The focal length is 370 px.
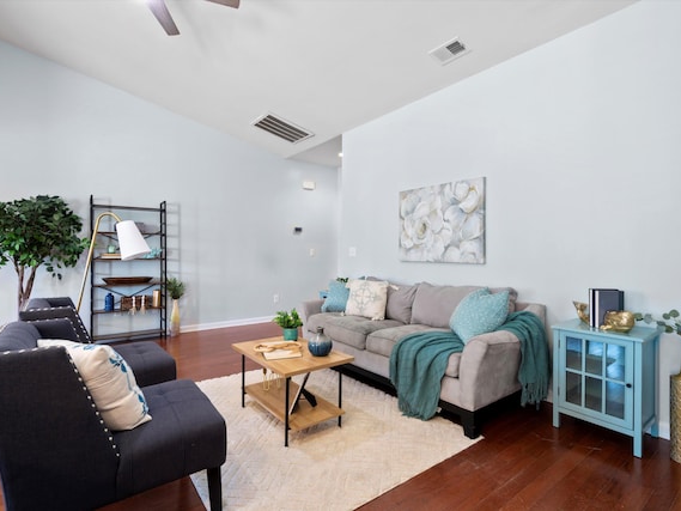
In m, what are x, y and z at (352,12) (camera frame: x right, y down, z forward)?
(0.09, -1.87, 2.84)

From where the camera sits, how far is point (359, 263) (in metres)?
4.76

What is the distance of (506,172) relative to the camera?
3143 millimetres

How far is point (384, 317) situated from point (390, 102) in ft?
7.65

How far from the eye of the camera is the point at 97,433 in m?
1.35

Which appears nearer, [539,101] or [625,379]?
[625,379]

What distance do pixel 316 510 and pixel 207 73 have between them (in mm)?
4174

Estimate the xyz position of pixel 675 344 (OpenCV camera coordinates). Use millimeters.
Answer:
(2091, 552, 2276)

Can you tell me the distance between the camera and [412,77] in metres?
3.54

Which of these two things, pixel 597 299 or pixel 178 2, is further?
pixel 178 2

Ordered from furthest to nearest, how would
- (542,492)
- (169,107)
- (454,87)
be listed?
(169,107), (454,87), (542,492)

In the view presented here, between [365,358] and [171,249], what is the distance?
3.46 metres

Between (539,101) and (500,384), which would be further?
(539,101)

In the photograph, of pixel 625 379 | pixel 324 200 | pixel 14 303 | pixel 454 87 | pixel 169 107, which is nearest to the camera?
pixel 625 379

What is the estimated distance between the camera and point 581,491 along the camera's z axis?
1.80m

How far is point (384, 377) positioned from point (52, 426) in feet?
7.15

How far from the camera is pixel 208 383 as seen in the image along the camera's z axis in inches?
128

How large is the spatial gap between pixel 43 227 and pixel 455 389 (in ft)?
14.4

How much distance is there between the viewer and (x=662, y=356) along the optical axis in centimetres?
233

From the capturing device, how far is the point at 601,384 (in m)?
2.25

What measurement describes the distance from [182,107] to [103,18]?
1533 mm

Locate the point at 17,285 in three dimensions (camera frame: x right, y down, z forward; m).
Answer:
(-3.68, 0.34, 4.25)

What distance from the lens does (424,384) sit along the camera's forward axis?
2.56 meters
